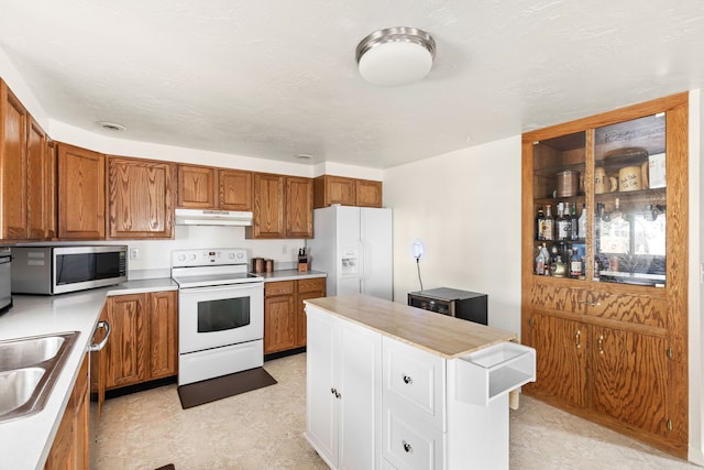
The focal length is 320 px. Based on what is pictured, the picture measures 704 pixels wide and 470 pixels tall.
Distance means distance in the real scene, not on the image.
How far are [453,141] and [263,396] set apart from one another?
117 inches

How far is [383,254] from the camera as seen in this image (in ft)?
14.0

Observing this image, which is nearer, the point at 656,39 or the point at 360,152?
the point at 656,39

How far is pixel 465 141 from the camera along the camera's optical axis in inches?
126

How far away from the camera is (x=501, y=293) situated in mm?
3098

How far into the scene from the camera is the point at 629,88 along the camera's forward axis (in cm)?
205

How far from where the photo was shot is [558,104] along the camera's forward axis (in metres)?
2.29

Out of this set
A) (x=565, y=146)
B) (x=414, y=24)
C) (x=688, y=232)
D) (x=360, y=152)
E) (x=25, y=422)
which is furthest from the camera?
(x=360, y=152)

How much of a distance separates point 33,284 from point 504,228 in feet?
12.9

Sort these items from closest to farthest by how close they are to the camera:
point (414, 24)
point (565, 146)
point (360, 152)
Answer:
point (414, 24)
point (565, 146)
point (360, 152)

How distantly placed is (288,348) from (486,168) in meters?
2.90

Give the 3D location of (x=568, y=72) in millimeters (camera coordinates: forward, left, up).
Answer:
(1848, -1231, 927)

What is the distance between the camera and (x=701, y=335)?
80.4 inches

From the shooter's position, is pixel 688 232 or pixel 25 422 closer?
pixel 25 422

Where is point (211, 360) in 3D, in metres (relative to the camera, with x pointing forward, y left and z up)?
(3.19, 1.38, -1.23)

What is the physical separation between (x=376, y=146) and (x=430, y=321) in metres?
2.19

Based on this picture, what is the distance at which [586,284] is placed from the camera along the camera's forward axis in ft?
8.34

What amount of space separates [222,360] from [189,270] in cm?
104

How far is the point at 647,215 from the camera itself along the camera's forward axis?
2.28 m

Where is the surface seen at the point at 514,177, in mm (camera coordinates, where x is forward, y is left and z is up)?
(3008, -1504, 530)

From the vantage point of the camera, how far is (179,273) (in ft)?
11.5

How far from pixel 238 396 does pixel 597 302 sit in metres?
3.05
